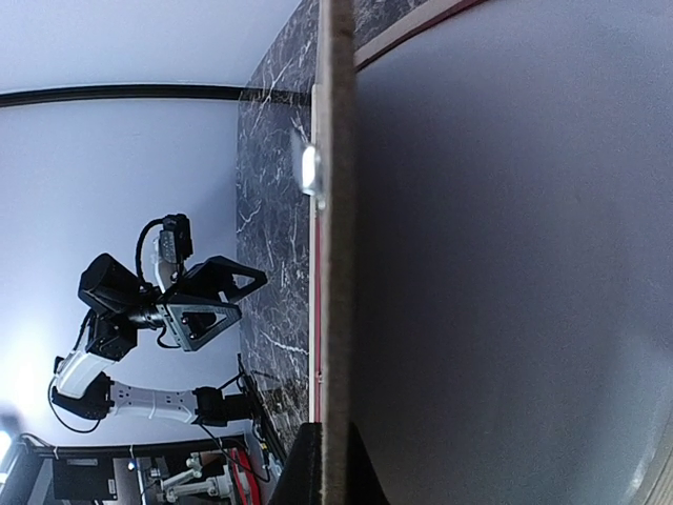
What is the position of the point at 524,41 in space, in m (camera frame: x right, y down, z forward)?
(0.094, -0.101, 0.133)

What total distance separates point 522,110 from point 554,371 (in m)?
0.12

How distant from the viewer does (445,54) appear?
0.19 metres

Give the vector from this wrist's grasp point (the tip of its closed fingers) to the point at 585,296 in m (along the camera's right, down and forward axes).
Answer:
(0.103, -0.035, 0.025)

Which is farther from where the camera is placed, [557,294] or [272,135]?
[272,135]

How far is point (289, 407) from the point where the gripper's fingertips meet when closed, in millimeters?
462

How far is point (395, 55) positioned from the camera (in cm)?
23.8

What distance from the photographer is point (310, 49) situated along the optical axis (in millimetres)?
379

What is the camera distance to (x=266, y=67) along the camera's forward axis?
1.887ft

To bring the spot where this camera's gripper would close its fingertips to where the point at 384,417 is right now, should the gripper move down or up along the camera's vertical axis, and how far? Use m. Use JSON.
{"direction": "down", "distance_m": 0.085}

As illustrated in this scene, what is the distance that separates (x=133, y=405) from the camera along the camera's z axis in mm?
602

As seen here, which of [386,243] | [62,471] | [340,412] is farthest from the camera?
[62,471]

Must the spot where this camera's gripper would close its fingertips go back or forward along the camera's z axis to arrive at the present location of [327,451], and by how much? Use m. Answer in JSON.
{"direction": "back", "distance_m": 0.031}

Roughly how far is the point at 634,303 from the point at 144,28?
2.409 ft

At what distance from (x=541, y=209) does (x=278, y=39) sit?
0.52m

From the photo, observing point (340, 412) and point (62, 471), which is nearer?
point (340, 412)

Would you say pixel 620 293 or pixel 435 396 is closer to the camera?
pixel 620 293

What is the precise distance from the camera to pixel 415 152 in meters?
0.23

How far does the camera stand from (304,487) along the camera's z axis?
0.201 feet

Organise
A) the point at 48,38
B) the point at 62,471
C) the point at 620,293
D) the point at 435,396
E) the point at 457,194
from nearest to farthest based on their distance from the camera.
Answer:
1. the point at 620,293
2. the point at 457,194
3. the point at 435,396
4. the point at 48,38
5. the point at 62,471

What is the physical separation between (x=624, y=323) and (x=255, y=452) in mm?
940

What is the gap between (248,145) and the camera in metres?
0.72

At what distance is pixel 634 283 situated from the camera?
0.10 metres

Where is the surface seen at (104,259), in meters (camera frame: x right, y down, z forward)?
(-0.281, 0.008, 0.397)

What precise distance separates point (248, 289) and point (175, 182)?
546mm

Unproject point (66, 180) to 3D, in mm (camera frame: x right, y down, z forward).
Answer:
(-666, -186, 744)

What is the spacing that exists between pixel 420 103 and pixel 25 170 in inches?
38.44
